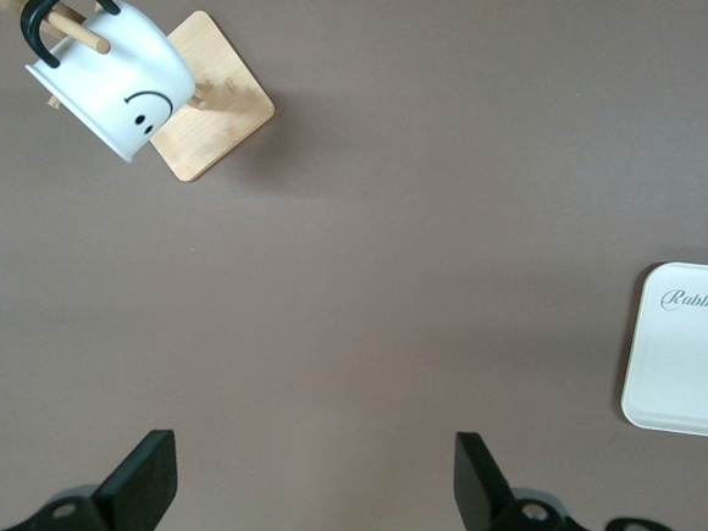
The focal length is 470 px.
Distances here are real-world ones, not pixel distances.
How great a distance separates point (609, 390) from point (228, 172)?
0.584 meters

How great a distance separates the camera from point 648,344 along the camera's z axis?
0.610m

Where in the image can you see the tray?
(684, 372)

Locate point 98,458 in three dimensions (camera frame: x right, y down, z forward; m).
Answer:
(-0.387, 0.292, 0.696)

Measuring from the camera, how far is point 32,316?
0.679 meters

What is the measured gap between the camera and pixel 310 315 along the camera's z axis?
64.7 cm

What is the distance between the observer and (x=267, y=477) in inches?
26.73

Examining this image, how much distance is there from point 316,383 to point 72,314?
14.54 inches

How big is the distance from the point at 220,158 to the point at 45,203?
26.6cm

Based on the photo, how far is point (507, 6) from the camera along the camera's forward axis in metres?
0.584

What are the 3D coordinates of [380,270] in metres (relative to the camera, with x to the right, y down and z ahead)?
(0.035, 0.007, 0.632)

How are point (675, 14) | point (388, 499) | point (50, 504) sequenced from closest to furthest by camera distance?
point (50, 504), point (675, 14), point (388, 499)

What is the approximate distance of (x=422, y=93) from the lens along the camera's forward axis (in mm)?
603

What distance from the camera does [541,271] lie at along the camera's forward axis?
0.616m

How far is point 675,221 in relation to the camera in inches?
23.49

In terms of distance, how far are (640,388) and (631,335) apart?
71 millimetres

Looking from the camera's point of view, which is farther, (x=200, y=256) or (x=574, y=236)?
(x=200, y=256)

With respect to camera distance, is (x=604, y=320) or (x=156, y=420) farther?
(x=156, y=420)

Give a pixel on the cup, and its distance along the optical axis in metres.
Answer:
(111, 86), 0.334 metres
